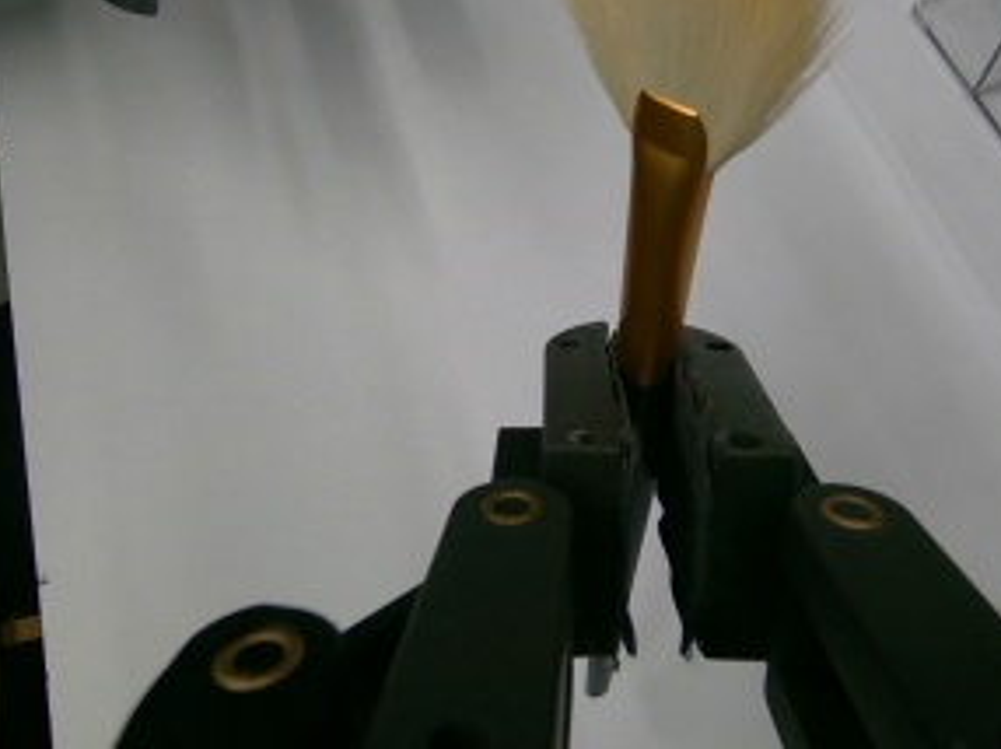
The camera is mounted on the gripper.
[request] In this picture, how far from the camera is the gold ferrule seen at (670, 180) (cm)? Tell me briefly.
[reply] The distance between the lens and the gold ferrule seen at (670, 180) is 8.2 centimeters.
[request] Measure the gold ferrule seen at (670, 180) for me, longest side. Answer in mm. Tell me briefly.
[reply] Tip to tip, the gold ferrule seen at (670, 180) measures about 34 millimeters.
